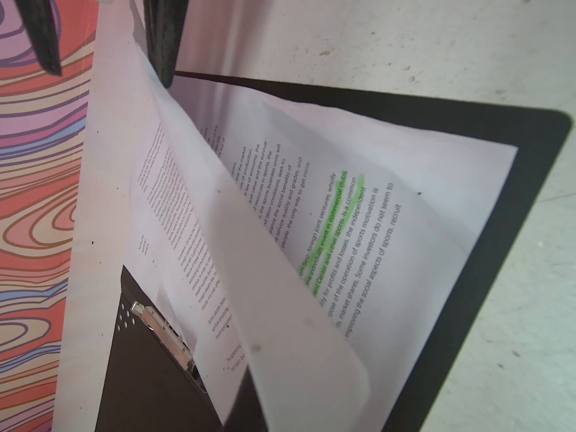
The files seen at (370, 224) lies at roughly 13.6 cm from the camera.
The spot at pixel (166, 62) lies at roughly 8.9 cm from the camera.
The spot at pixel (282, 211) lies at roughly 16.5 cm from the camera.
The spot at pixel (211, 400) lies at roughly 20.0 cm from the camera.
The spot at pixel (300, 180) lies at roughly 15.8 cm from the camera.
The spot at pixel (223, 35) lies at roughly 19.8 cm from the camera.
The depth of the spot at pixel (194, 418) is 21.8 cm.
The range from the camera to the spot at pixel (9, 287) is 37.8 cm.
